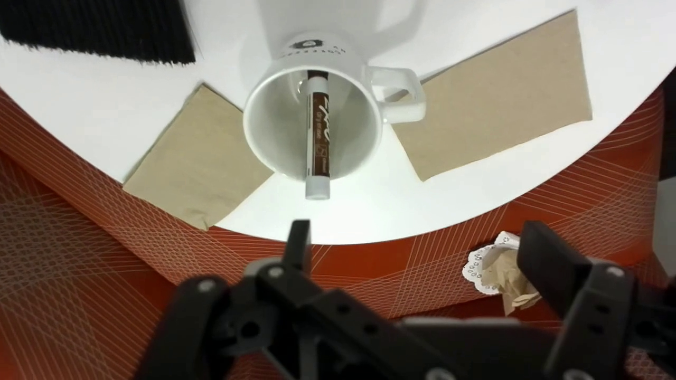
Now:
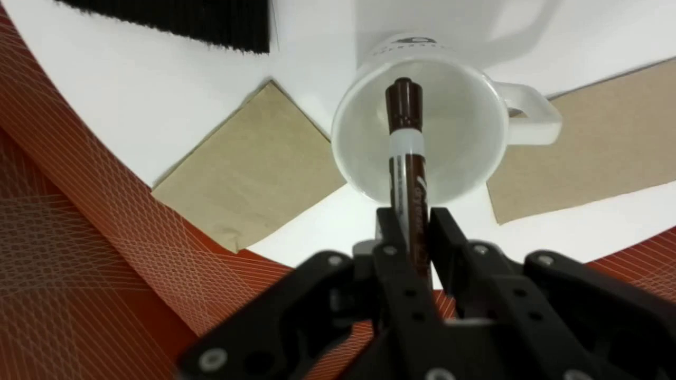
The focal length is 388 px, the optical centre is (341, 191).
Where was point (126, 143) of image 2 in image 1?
[92, 149]
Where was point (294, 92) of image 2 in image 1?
[225, 91]
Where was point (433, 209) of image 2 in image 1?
moved
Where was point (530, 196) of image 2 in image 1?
[443, 155]
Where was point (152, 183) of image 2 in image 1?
[122, 180]
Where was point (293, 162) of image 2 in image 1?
[238, 148]
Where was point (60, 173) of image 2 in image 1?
[48, 174]
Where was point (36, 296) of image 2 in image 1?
[46, 287]
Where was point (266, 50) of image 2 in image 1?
[192, 60]
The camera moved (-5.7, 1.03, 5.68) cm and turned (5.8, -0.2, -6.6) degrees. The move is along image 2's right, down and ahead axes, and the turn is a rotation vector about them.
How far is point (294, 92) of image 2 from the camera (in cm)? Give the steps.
Same point in image 1: (225, 91)
Lens distortion: small
With the camera's turn undone = (225, 91) rotated by (-5.8, 0.2, 6.6) degrees = (239, 120)
Parallax in x = 239 - 294 = -55 px
Pixels from centre = 239 - 341 = -102 px
Depth = (focal length · move right - pixels from centre · move ahead) / parallax = (388 · (-5.7) - (-102) · 5.68) / (-55) = (-2211.6 - (-579.36)) / (-55) = -1632.24 / (-55) = 29.7 cm
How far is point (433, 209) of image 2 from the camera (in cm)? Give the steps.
Same point in image 1: it moved, so can't triangulate
Depth by eye ≈ 16.3 cm
